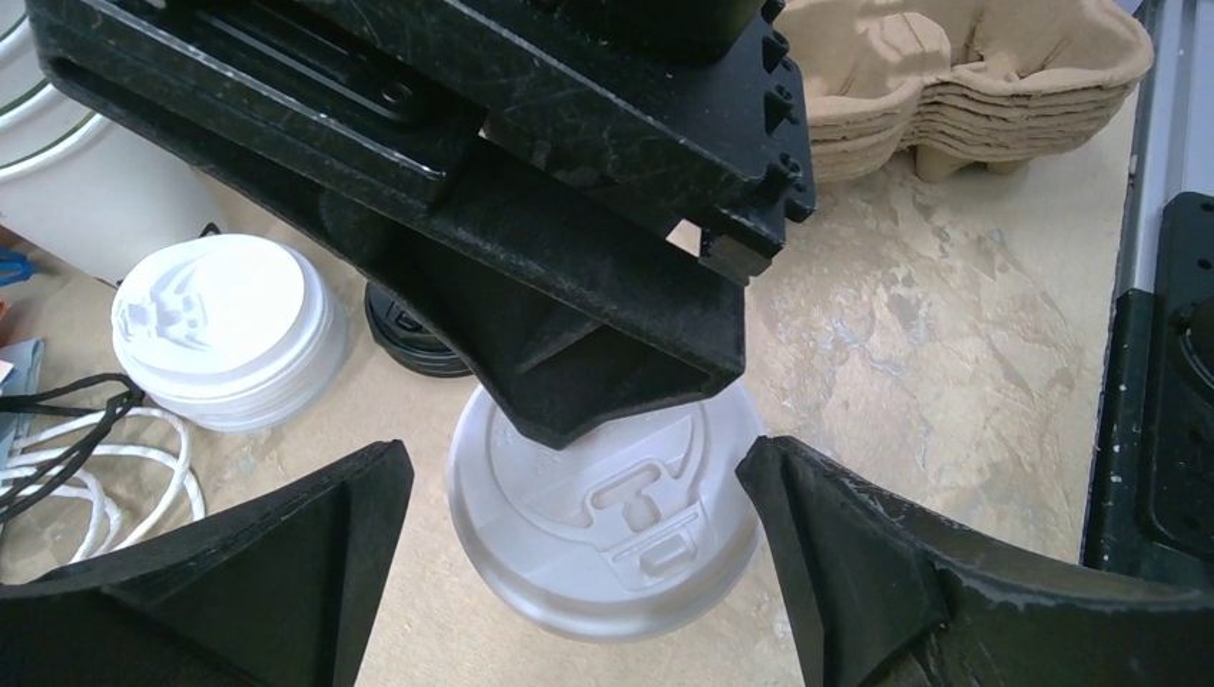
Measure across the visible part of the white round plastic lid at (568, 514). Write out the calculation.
Actual span ~ 7.6 cm
Endpoints: (453, 516), (754, 511)
Span in the image = sqrt((754 - 453)**2 + (516 - 511)**2) = 301 px
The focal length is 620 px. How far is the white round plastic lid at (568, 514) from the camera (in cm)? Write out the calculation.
Distance from the camera = focal length * actual span / span in the image = 620 * 7.6 / 301 = 15.7 cm
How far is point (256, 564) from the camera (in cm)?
8.5
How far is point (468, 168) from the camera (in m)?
0.09
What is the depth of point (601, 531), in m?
0.15
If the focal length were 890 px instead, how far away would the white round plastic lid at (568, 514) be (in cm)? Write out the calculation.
Distance from the camera = focal length * actual span / span in the image = 890 * 7.6 / 301 = 22.5 cm
